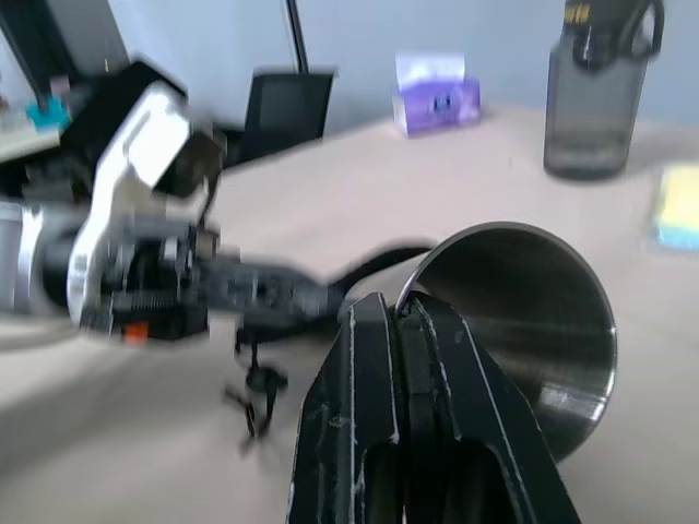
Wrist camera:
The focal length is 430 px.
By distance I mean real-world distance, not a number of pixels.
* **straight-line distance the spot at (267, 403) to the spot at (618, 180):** 40.2 cm
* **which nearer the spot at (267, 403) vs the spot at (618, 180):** the spot at (267, 403)
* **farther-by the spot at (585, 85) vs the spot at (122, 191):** 19.4 cm
